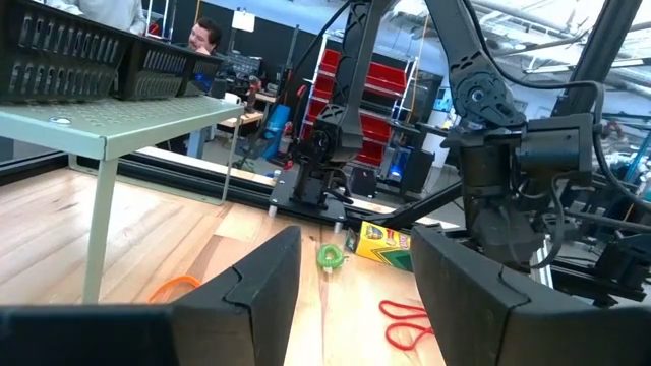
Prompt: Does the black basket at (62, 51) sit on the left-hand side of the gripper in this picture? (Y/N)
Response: Y

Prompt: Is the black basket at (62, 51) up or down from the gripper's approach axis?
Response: It's up.

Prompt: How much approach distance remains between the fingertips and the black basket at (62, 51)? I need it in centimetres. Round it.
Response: I'd say 11 centimetres.

